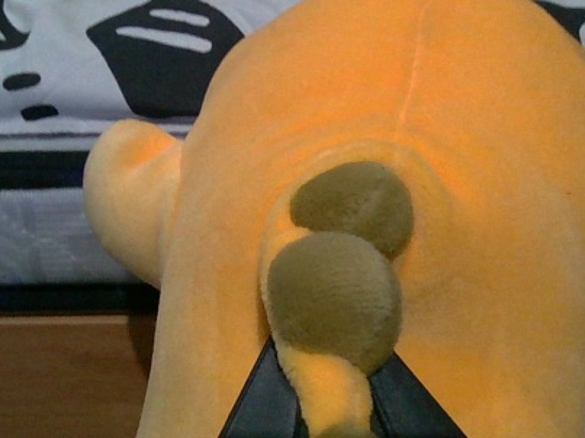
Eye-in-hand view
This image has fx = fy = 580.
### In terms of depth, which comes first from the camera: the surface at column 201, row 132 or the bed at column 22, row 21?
The surface at column 201, row 132, it seems.

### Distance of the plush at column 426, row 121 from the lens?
Roughly 12.3cm from the viewpoint.

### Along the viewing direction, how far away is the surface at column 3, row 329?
It's about 27.3cm away.

